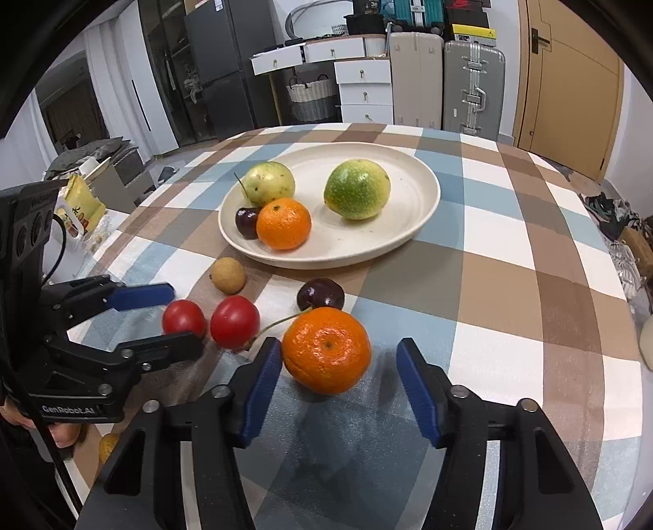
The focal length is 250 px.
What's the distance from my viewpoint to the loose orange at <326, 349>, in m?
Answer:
0.124 m
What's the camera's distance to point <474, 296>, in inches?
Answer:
7.0 in
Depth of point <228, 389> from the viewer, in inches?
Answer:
3.0 in
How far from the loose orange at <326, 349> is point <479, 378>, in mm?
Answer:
104 mm
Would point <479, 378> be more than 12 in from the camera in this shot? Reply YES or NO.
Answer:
NO
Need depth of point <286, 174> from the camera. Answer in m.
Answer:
0.233 m
